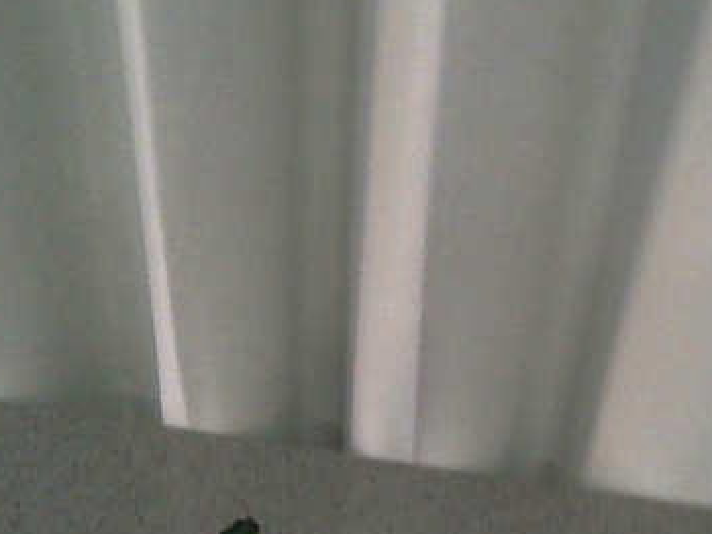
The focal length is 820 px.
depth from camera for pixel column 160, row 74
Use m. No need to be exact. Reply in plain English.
Depth: 0.44 m.

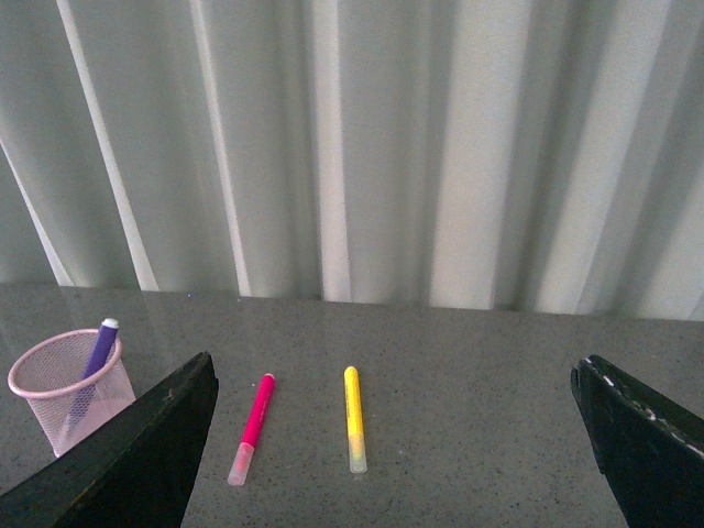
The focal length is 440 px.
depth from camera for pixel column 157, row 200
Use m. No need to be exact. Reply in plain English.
Depth: 0.62 m.

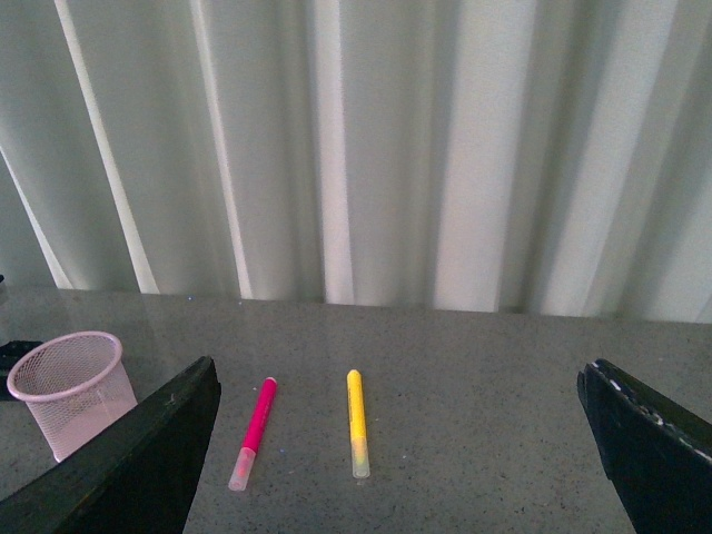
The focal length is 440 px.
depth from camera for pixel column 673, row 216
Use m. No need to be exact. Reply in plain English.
Depth: 0.58 m.

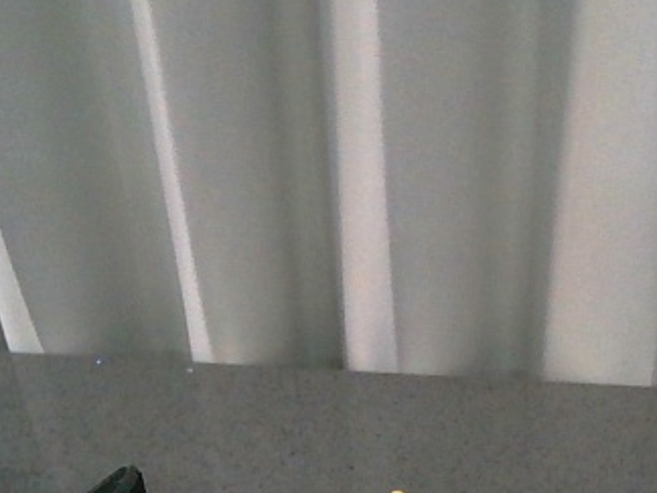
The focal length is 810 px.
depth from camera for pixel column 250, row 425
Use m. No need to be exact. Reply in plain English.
Depth: 0.59 m.

